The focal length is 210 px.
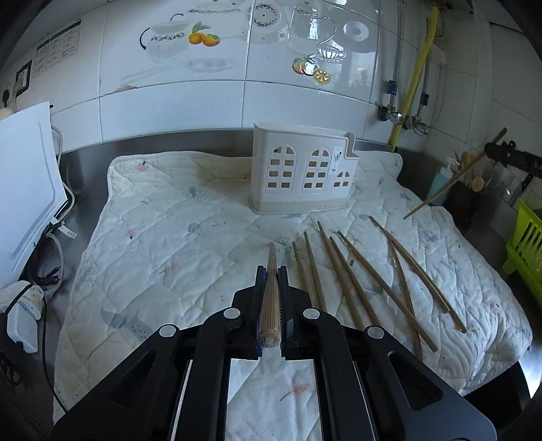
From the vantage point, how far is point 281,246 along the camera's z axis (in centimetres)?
29.2

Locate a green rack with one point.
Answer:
(524,233)

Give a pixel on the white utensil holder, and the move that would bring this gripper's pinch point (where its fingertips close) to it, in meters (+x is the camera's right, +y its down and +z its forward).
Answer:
(301, 176), offset (0.046, -0.104, 0.203)

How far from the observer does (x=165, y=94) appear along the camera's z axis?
330mm

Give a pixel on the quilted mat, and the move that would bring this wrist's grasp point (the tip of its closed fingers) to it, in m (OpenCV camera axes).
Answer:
(169, 237), offset (-0.151, -0.009, 0.146)

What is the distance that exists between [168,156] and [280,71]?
29.8 centimetres

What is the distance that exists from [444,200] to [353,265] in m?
0.488

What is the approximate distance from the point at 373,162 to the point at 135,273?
59.5cm

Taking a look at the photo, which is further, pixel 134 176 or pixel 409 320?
pixel 134 176

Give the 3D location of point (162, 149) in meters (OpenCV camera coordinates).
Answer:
(-0.231, -0.146, 0.373)

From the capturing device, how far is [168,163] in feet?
1.248

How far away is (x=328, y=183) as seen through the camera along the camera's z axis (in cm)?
35.6

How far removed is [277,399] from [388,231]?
1.096 ft

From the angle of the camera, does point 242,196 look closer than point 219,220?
No

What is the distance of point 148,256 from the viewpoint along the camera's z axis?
0.240 meters

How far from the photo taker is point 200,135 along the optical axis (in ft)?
1.270

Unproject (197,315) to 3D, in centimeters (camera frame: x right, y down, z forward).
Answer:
(-7.7, 9.8, 18.7)

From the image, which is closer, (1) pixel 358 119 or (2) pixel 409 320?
(2) pixel 409 320

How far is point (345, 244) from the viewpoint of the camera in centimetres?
30.7

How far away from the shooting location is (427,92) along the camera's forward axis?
1.518 feet
